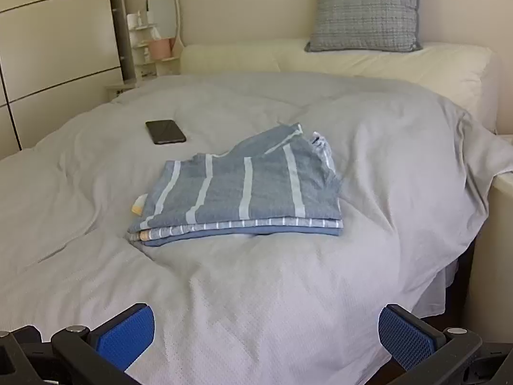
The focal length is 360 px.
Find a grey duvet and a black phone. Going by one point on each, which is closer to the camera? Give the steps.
Grey duvet: pixel (28, 214), depth ≈ 70.3 cm
Black phone: pixel (165, 132), depth ≈ 82.4 cm
Depths: 70.3 < 82.4
Closer to the camera: grey duvet
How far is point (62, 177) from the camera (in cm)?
83.0
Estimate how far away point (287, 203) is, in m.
0.511
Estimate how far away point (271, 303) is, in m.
0.407
